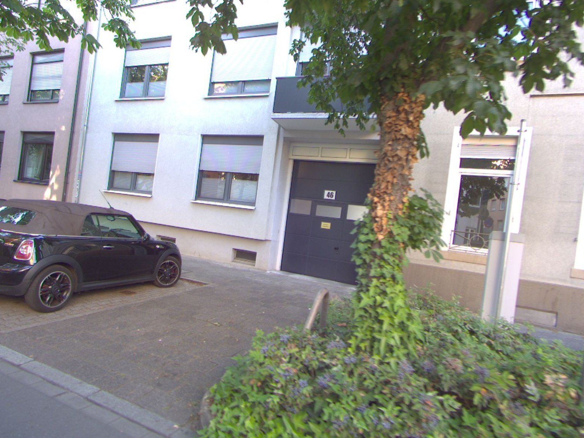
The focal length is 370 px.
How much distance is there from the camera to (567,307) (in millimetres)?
7183

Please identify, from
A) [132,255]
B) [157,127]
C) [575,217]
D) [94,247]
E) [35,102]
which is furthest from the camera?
[35,102]

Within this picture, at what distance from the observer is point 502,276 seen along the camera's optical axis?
5.27 metres

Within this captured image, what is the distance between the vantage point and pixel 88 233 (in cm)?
541

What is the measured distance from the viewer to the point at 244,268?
9.89 metres

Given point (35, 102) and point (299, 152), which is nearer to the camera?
point (299, 152)

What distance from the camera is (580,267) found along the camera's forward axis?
720 cm

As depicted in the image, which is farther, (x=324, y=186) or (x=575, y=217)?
(x=324, y=186)

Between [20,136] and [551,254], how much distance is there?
1769 cm

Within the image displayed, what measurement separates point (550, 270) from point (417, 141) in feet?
20.5

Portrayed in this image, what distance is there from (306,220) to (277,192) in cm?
109

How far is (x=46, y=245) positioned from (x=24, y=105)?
1293cm

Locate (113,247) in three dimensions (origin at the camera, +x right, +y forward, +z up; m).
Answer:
(-2.81, 5.64, -0.43)

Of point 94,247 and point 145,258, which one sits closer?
point 94,247

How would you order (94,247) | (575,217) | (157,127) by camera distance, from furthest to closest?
(157,127)
(575,217)
(94,247)

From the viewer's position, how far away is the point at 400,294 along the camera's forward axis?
2853 mm

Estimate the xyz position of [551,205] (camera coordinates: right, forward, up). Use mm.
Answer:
(5110, 7460, 247)

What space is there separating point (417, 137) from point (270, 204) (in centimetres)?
703

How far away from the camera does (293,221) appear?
10213 millimetres

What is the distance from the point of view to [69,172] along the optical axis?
12841 millimetres

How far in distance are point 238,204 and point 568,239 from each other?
748 cm

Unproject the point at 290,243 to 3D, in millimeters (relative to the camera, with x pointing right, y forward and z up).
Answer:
(-50, 10241, -664)

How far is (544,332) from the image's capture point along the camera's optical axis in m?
6.96
